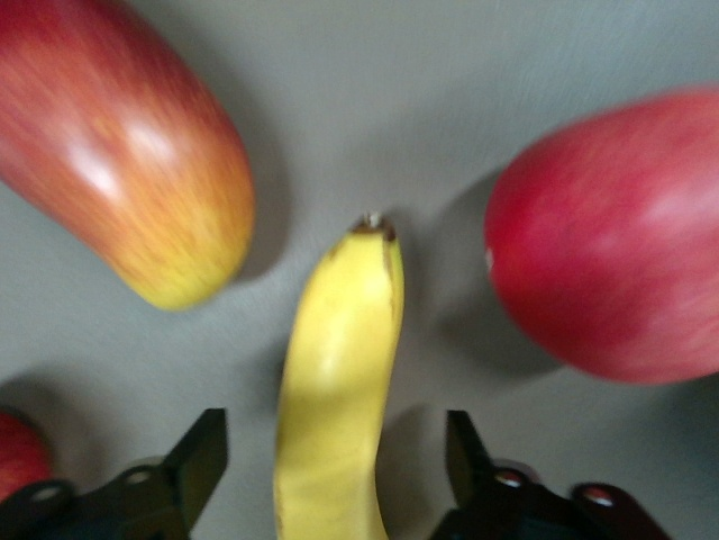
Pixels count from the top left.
Q1. how far should the hand go to the side and up or down to be in front of the banana at (348,320)
Roughly is fine. Spell it out.
A1. Right by one centimetre / up by five centimetres.

Q2. how far should the hand go to the side and up or down to be in front of the red apple at (24,452)
Roughly is fine. Spell it out.
A2. Left by twelve centimetres / down by one centimetre.

Q3. The banana at (348,320) is how far from the camera? Roughly is fine. Spell it out.
A3. Thirteen centimetres.

